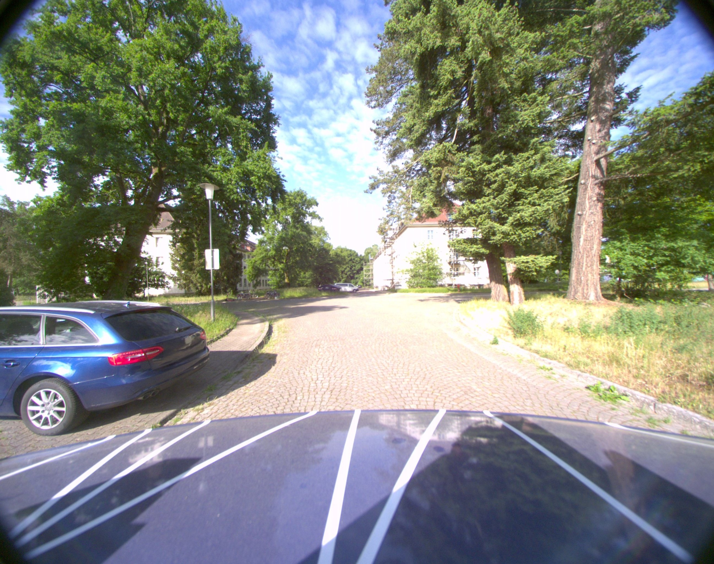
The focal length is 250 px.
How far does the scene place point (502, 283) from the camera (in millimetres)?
12665

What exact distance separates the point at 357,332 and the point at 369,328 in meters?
0.85

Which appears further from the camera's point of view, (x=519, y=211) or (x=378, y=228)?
(x=378, y=228)

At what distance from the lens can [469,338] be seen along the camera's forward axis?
7.45m

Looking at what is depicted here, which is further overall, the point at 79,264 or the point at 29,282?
the point at 29,282

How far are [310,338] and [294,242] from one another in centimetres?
4368

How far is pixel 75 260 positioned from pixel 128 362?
20116 millimetres

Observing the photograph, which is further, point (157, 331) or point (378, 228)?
point (378, 228)

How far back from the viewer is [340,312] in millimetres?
14917

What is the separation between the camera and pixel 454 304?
19.2 m

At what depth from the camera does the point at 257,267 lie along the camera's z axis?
4971 cm

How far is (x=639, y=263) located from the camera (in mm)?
9432

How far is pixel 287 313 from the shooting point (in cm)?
1600

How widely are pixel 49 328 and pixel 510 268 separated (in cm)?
1312

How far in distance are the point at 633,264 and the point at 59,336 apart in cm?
1519

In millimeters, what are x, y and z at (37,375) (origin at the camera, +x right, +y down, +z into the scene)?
(-3473, 981, 2716)

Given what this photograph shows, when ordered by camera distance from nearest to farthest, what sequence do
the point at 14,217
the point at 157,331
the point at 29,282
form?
the point at 157,331, the point at 14,217, the point at 29,282

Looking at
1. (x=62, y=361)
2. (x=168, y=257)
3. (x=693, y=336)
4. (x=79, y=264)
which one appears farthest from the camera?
(x=168, y=257)

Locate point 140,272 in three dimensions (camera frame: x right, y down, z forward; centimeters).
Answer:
(-2908, -167, 3351)

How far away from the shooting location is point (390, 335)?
8.24 metres

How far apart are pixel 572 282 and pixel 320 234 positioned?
70.4 meters

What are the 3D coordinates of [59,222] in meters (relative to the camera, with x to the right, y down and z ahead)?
(-20.81, -4.33, 17.43)

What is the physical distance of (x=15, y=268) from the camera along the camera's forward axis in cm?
5194
